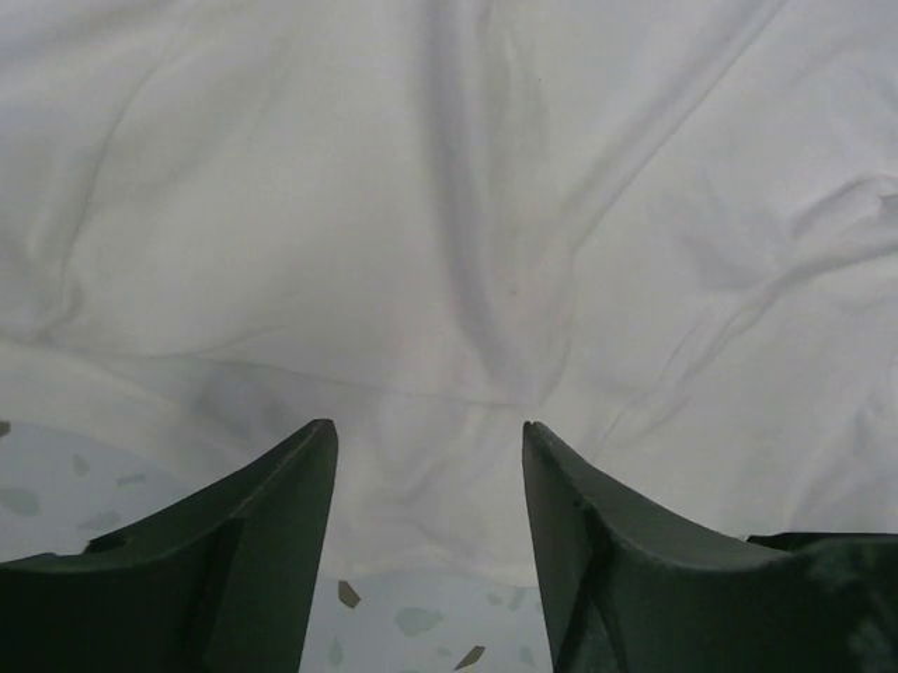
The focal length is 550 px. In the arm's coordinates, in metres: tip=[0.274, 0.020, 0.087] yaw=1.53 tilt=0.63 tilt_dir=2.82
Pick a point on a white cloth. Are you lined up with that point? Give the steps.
White cloth: at (721, 147)
Where the gripper would land if it went straight down: (396, 355)
Error right in the picture ~ 0.142 m
Error up in the picture ~ 0.086 m
Picture right, in the arm's axes = (cos(yaw), sin(yaw)) = (cos(1.53), sin(1.53)) = (0.041, 0.999)
Picture up, in the arm's axes = (-sin(yaw), cos(yaw)) = (-0.999, 0.041)
Move = error right * picture right + error up * picture up = 0.142 * (0.041, 0.999) + 0.086 * (-0.999, 0.041) = (-0.080, 0.145) m
Target = tip + move = (0.274, 0.020) + (-0.080, 0.145) = (0.194, 0.165) m
Length of the move = sqrt((-0.080)**2 + 0.145**2) = 0.166 m
Lined up (within 0.02 m)? 0.166 >= 0.02, so no
